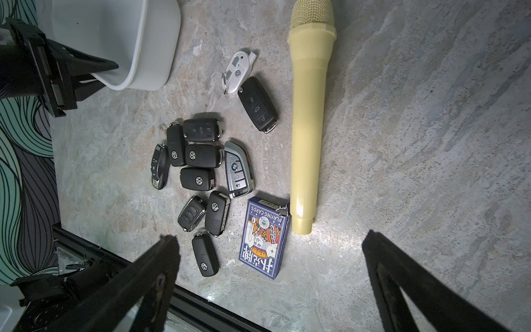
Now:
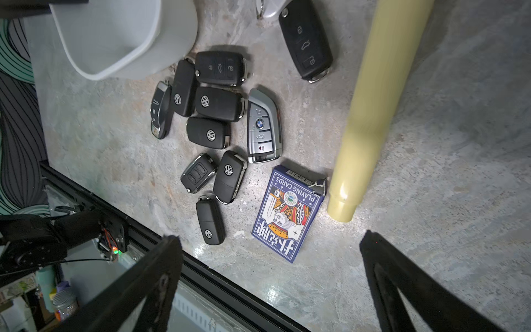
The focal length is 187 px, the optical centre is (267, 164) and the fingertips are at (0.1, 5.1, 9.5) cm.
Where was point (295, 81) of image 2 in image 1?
[256, 132]
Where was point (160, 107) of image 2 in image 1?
[158, 164]
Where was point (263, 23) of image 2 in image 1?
[229, 95]
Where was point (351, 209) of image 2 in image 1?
[309, 222]
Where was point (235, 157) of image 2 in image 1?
[219, 196]
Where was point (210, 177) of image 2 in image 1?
[201, 215]
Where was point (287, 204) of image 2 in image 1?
[262, 228]
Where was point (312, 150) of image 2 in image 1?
[276, 181]
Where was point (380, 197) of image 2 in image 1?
[331, 211]
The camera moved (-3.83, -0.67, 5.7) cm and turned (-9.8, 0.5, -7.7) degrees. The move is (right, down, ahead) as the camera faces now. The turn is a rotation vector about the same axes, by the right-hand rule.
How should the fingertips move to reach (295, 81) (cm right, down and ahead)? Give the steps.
Match in image 1: (256, 132)
Lens distortion: small
With the camera's turn undone = (256, 132) rotated by (9.8, -0.5, 7.7) degrees = (261, 96)
Disparity in x = 261 − 295 = -34 px
Pixels from centre = 261 − 267 = -6 px
Depth = (focal length × move right − pixels from centre × move ahead) / disparity = (187 × (-3.83) − (-6) × 5.7) / (-34) = (-716.21 − (-34.2)) / (-34) = -682.01 / (-34) = 20.1 cm
Right of the camera ≈ 3.1 cm
Down from the camera ≈ -8.3 cm
Offset = (right, down, depth) − fingertips = (3.1, -8.3, 20.1) − (0.1, 5.1, 9.5) = (3.0, -13.4, 10.6) cm
Is that point where the fingertips would close? no
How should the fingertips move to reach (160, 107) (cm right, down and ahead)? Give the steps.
Match in image 1: (158, 164)
Lens distortion: small
With the camera's turn undone = (158, 164) rotated by (9.8, -0.5, 7.7) degrees = (157, 116)
Disparity in y = 116 − 107 = 9 px, too small to triangulate
Estimated depth ≈ 26.1 cm
Right of the camera ≈ -14.9 cm
Down from the camera ≈ -7.4 cm
Offset = (right, down, depth) − fingertips = (-14.9, -7.4, 26.1) − (0.1, 5.1, 9.5) = (-15.0, -12.5, 16.6) cm
Is that point where the fingertips would close? no
